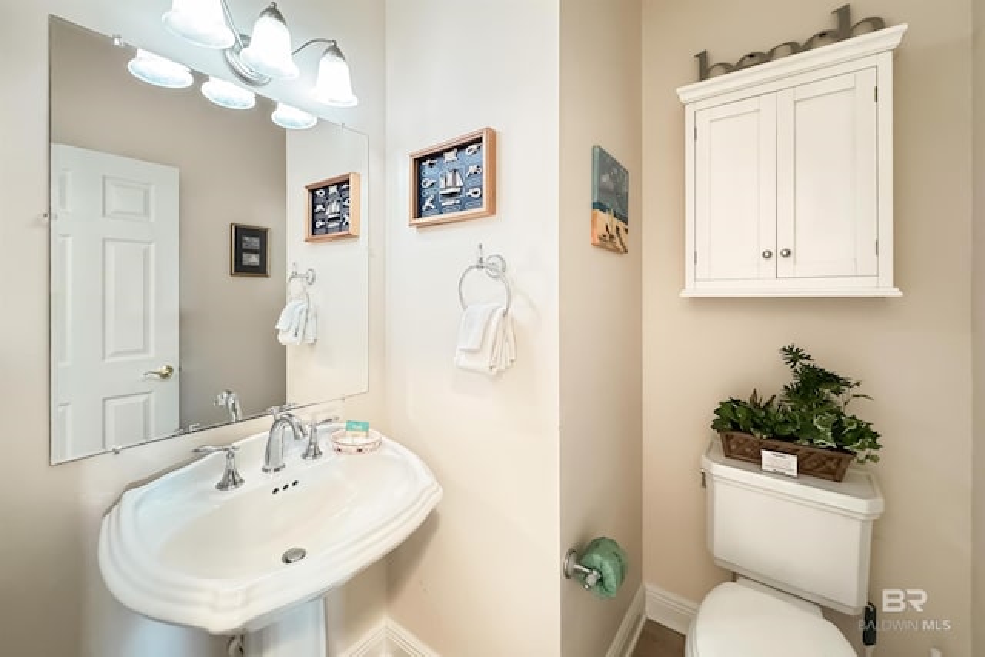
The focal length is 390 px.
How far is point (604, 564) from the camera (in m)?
1.091
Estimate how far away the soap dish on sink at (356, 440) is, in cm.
118.3
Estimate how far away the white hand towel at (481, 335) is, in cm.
108.4
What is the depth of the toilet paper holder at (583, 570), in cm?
109.3
